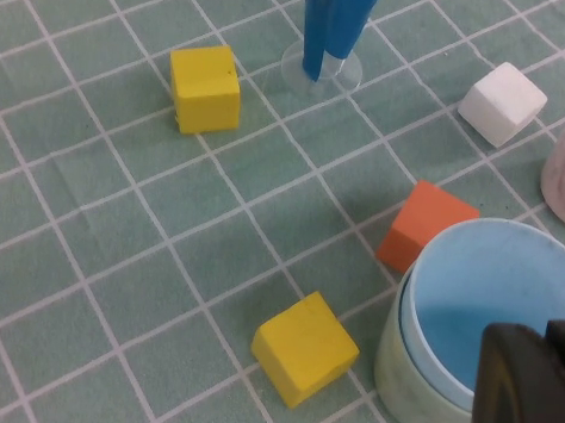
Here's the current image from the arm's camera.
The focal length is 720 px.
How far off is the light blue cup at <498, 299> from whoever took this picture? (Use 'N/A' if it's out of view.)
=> around 0.322 m
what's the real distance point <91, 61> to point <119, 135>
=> around 0.065 m
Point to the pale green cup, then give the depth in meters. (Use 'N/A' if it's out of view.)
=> <403, 375>, 0.320 m
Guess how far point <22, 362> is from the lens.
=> around 0.370 m
